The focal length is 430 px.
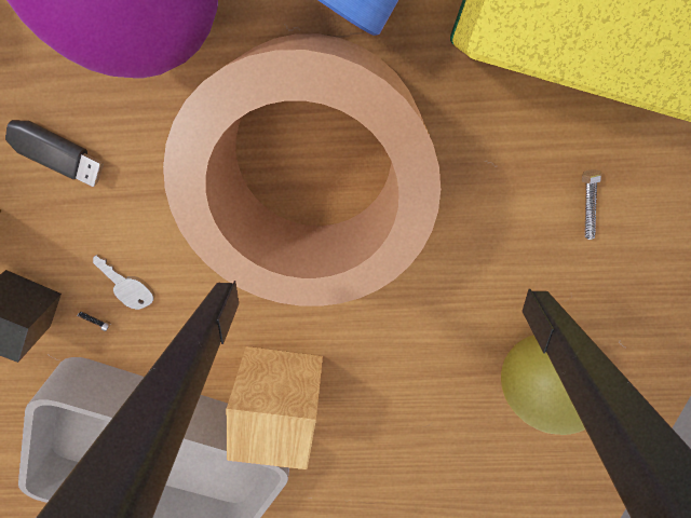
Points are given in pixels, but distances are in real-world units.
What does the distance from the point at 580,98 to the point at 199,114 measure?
0.162m

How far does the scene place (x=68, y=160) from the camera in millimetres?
204

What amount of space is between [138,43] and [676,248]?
26.8 cm

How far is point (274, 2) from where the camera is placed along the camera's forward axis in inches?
6.81

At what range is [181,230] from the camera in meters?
0.178

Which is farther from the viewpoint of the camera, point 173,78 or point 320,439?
point 320,439

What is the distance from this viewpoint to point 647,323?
0.259m

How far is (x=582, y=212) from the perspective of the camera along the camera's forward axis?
0.220 meters

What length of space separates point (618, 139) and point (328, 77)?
14.4 cm

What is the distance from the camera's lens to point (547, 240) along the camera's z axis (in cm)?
23.0

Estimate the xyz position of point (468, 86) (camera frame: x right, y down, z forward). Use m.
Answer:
(0.054, -0.076, 0.188)

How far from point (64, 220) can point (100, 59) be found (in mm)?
131

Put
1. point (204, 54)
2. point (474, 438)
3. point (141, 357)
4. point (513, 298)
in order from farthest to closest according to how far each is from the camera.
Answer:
1. point (474, 438)
2. point (141, 357)
3. point (513, 298)
4. point (204, 54)

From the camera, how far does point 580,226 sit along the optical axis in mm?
224

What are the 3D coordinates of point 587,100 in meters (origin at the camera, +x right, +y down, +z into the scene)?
(0.108, -0.070, 0.190)

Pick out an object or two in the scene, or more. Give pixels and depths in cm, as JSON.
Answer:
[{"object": "key", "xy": [126, 285], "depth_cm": 25.2}, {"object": "ball", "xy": [538, 390], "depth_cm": 22.8}, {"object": "bolt", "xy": [591, 201], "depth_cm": 21.0}, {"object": "plug", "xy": [53, 151], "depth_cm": 20.2}, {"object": "block", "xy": [273, 408], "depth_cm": 24.4}]

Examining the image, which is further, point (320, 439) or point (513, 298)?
point (320, 439)

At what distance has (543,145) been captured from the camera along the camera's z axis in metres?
0.201
